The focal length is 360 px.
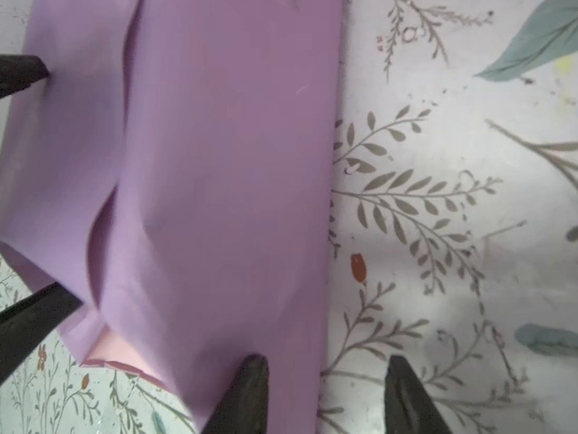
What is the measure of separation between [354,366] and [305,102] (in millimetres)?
86

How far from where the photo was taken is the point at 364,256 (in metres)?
0.127

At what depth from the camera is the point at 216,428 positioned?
0.075 m

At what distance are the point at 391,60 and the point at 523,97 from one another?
0.160 ft

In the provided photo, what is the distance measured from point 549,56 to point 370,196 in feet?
0.224

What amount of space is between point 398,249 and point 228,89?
7.2 cm

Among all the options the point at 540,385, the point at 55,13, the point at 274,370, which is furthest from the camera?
the point at 55,13

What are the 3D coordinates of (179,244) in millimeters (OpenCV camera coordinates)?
(-25, 5, 89)

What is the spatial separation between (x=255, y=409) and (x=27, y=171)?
0.116 meters

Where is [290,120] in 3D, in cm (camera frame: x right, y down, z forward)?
(0.1, -3.0, 11.3)

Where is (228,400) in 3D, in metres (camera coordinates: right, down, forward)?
(-0.012, 0.036, 0.082)

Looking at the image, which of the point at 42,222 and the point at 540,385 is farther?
the point at 42,222

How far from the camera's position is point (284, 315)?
11.3 cm

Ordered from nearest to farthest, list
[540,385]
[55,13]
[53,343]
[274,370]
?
[540,385] → [274,370] → [55,13] → [53,343]

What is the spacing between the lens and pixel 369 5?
0.438 feet

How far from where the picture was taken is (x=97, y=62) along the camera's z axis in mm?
108

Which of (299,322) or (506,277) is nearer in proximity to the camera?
(506,277)

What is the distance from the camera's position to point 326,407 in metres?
0.133

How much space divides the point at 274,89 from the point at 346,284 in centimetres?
6.9

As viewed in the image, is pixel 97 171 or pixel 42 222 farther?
pixel 42 222

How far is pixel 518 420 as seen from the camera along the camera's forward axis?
9.3cm

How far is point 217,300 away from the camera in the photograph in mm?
96

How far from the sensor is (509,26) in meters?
0.098
